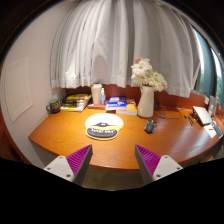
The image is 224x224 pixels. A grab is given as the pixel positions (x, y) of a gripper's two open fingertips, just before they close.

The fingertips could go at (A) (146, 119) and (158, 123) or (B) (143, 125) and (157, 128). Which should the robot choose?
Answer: B

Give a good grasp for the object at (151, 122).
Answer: [[144, 124], [156, 129]]

